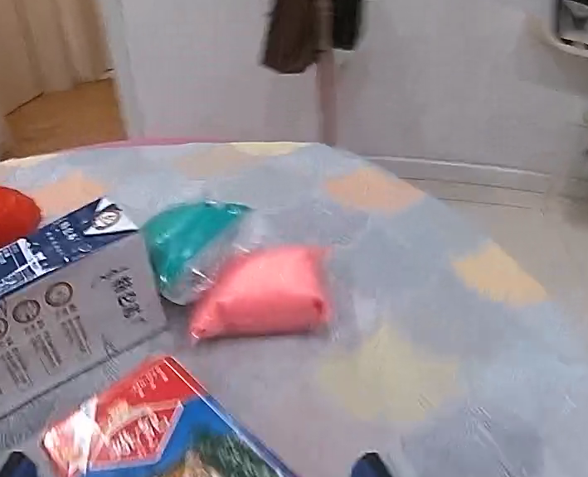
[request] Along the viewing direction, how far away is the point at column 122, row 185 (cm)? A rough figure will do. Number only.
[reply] 32
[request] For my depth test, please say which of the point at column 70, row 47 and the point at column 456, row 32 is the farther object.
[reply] point at column 70, row 47
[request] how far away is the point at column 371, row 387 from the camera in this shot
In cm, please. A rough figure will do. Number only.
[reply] 19
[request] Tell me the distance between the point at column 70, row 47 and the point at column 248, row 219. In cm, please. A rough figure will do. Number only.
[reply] 315
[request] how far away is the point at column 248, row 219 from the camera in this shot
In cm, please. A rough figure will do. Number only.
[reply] 24
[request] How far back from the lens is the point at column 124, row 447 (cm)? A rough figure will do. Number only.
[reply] 15
